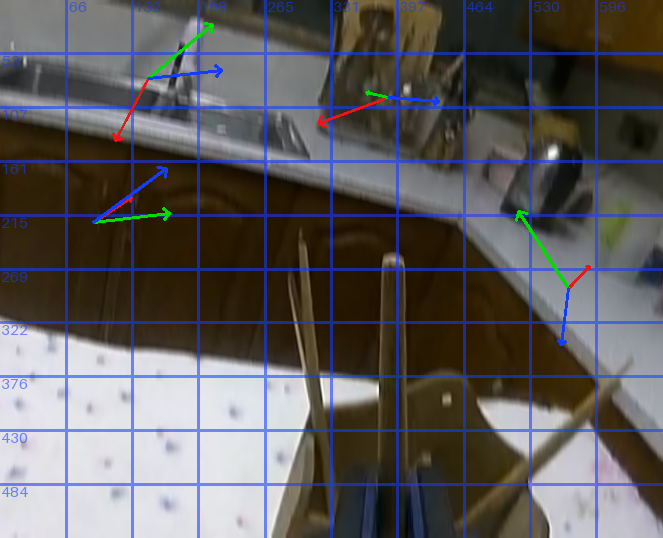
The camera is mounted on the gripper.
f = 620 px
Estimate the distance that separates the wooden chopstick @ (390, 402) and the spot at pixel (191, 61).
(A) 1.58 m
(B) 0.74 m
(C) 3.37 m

A

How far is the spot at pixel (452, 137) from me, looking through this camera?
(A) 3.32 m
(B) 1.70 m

B

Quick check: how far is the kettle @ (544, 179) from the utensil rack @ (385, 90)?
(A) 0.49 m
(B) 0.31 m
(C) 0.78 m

A

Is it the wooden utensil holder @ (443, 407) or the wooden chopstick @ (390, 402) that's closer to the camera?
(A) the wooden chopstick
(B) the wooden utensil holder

A

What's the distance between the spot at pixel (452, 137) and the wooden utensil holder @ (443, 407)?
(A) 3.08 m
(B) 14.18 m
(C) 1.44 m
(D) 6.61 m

C

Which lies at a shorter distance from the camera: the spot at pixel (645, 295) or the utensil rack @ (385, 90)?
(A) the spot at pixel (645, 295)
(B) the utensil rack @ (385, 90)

A

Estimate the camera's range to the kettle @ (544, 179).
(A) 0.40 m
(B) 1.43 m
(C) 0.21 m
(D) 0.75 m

B

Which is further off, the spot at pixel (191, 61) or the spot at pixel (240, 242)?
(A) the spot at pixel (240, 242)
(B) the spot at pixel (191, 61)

B

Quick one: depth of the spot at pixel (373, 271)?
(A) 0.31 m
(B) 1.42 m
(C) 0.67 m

B

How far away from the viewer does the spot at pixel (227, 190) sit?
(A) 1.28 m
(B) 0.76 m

A

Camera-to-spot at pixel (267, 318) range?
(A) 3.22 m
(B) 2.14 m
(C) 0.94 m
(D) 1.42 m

D

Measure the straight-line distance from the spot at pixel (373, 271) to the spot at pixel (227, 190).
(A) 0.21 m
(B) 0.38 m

B

